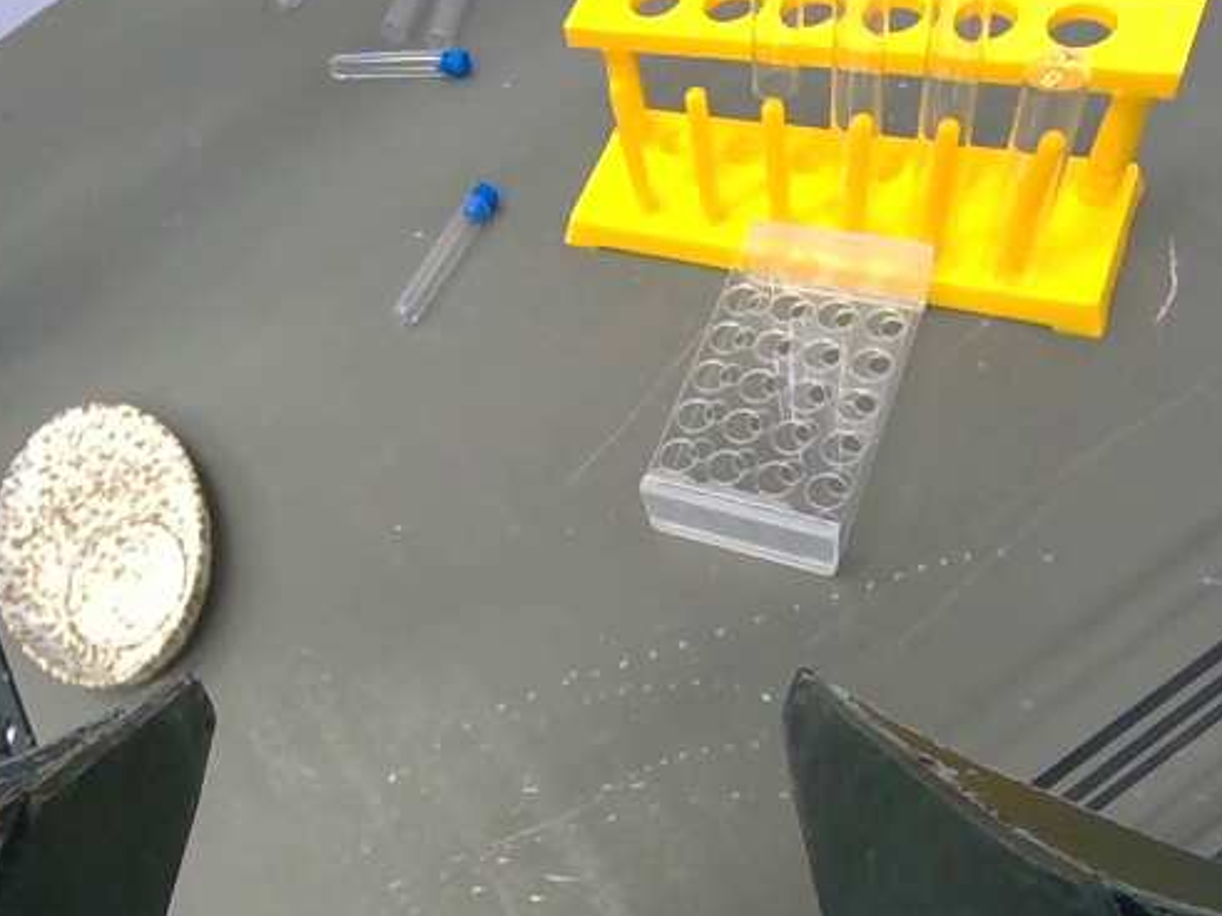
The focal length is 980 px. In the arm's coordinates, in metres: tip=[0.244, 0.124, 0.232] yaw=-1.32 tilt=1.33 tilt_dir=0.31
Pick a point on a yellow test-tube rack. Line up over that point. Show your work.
Yellow test-tube rack: pixel (683, 180)
Going straight down, the gripper lands at: (654, 899)
Gap right in the picture ~ 0.035 m
Gap up in the picture ~ 0.313 m
Picture right, in the arm's axes = (cos(yaw), sin(yaw)) = (cos(-1.32), sin(-1.32)) = (0.248, -0.969)
Picture up, in the arm's axes = (-sin(yaw), cos(yaw)) = (0.969, 0.248)
Move = gap right * picture right + gap up * picture up = 0.035 * (0.248, -0.969) + 0.313 * (0.969, 0.248) = (0.312, 0.044) m
Goal = tip + move = (0.244, 0.124) + (0.312, 0.044) = (0.556, 0.168) m
Length of the move = sqrt(0.312**2 + 0.044**2) = 0.315 m
Lined up before the move (within 0.02 m)? 0.315 >= 0.02, so no
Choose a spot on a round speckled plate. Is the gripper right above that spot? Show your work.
Round speckled plate: pixel (103, 521)
Going straight down, the gripper lands at: (654, 899)
Gap right in the picture ~ -0.259 m
Gap up in the picture ~ 0.183 m
Picture right, in the arm's axes = (cos(yaw), sin(yaw)) = (cos(-1.32), sin(-1.32)) = (0.248, -0.969)
Picture up, in the arm's axes = (-sin(yaw), cos(yaw)) = (0.969, 0.248)
Move = gap right * picture right + gap up * picture up = -0.259 * (0.248, -0.969) + 0.183 * (0.969, 0.248) = (0.113, 0.296) m
Goal = tip + move = (0.244, 0.124) + (0.113, 0.296) = (0.357, 0.420) m
Length of the move = sqrt(0.113**2 + 0.296**2) = 0.317 m
Lined up (within 0.02 m)? 0.317 >= 0.02, so no
